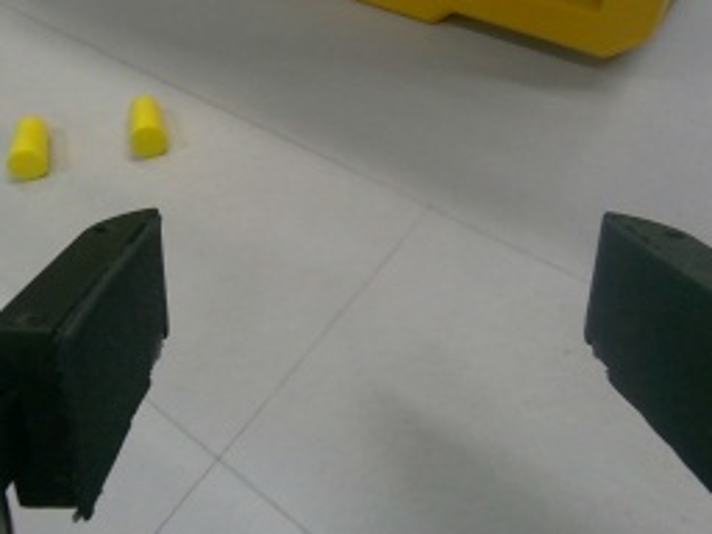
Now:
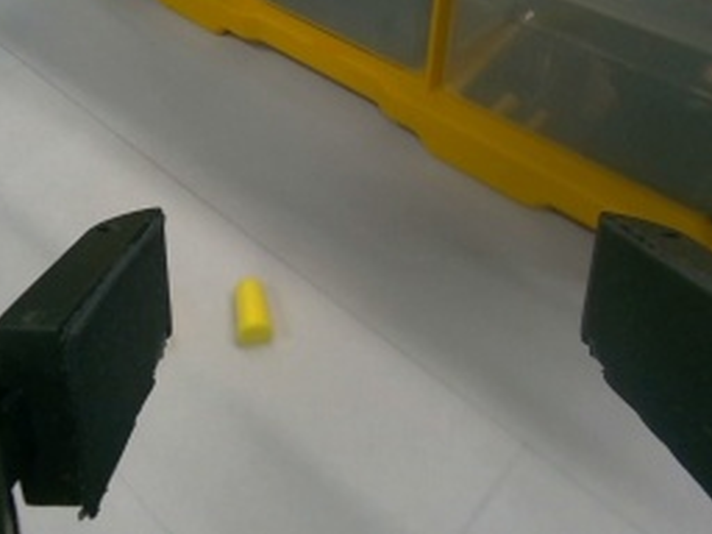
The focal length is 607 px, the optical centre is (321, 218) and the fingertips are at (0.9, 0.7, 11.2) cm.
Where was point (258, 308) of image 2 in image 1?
[150, 118]
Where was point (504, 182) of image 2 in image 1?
[408, 0]
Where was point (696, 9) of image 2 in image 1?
out of view
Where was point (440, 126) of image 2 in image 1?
out of view
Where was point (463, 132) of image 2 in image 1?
out of view
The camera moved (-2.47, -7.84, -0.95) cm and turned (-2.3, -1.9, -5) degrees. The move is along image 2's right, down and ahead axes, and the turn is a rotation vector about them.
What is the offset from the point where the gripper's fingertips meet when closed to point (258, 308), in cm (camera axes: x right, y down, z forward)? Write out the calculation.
In image 1: (150, 118)
Lens distortion: small
Corrected for the turn = (150, 118) rotated by (2.3, 1.9, 5) degrees = (181, 80)
Shift in y = 80 - 308 = -228 px
Pixels from centre = 80 - 218 = -138 px
Depth = (focal length * move down - pixels from centre * move ahead) / shift = (607 * (-7.84) - (-138) * (-0.95)) / (-228) = (-4758.88 - 131.1) / (-228) = -4889.98 / (-228) = 21.4 cm
Right of the camera = (x - centre x) * depth / focal length = (258 - 321) * 21.4 / 607 = -2.2 cm
Down from the camera = (y - centre y) * depth / focal length = (308 - 218) * 21.4 / 607 = 3.2 cm
Offset = (right, down, depth) - fingertips = (-2.2, 3.2, 21.4) - (0.9, 0.7, 11.2) = (-3.1, 2.5, 10.2) cm
Between the fingers? no
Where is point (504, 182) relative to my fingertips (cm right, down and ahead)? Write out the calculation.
In image 1: (408, 0)
Lens distortion: small
Corrected for the turn = (408, 0) rotated by (2.3, 1.9, 5) degrees = (450, -20)
Shift in y = -20 - 182 = -202 px
Pixels from centre = -20 - 218 = -238 px
Depth = (focal length * move down - pixels from centre * move ahead) / shift = (607 * (-7.84) - (-238) * (-0.95)) / (-202) = (-4758.88 - 226.1) / (-202) = -4984.98 / (-202) = 24.7 cm
Right of the camera = (x - centre x) * depth / focal length = (504 - 321) * 24.7 / 607 = 7.4 cm
Down from the camera = (y - centre y) * depth / focal length = (182 - 218) * 24.7 / 607 = -1.5 cm
Offset = (right, down, depth) - fingertips = (7.4, -1.5, 24.7) - (0.9, 0.7, 11.2) = (6.5, -2.2, 13.5) cm
Between the fingers? no
